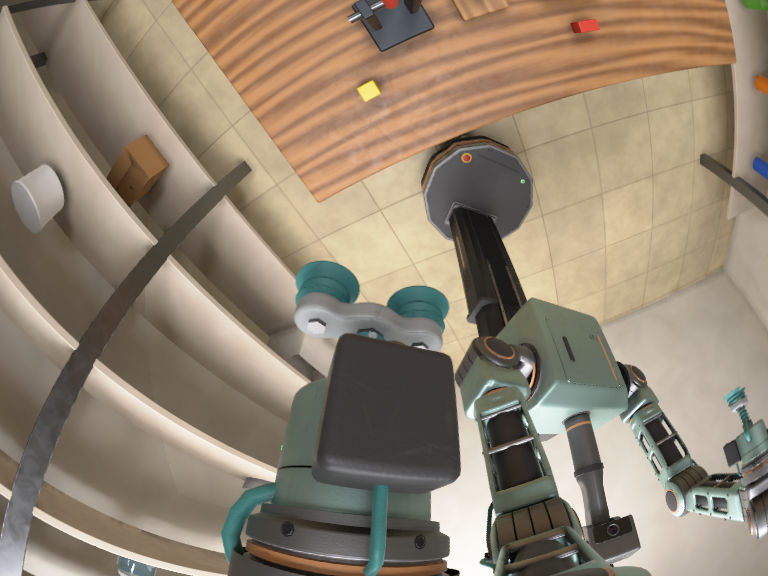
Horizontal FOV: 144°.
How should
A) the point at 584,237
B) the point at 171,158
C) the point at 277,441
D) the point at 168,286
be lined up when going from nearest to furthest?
the point at 168,286, the point at 171,158, the point at 584,237, the point at 277,441

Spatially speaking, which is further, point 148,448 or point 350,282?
point 148,448

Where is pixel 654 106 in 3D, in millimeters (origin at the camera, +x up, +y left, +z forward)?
(1074, -1601, 1057)

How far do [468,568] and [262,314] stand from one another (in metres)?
2.397

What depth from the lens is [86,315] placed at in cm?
99.7

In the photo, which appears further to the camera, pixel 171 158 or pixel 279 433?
pixel 279 433

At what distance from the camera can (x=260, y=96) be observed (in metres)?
0.640

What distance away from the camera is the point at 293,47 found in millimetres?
555

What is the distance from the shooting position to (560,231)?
5.695 feet

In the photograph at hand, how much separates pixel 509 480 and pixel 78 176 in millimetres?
1519

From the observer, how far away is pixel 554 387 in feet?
1.598

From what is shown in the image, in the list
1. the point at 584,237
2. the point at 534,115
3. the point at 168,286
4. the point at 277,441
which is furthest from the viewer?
the point at 277,441

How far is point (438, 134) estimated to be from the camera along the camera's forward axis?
0.703m

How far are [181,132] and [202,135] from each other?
0.164 metres

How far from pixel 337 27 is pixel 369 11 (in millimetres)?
269

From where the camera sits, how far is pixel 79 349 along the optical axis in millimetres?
549

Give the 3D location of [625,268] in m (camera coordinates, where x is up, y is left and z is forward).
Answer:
(0.154, -1.908, 1.876)

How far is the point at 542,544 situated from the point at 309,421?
0.766 feet

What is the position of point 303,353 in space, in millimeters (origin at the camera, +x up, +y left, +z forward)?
(-389, 478, 1738)

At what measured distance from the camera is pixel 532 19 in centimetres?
46.1

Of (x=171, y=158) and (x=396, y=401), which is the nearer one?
(x=396, y=401)

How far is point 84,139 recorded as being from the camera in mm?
1056

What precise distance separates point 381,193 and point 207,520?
2145 mm
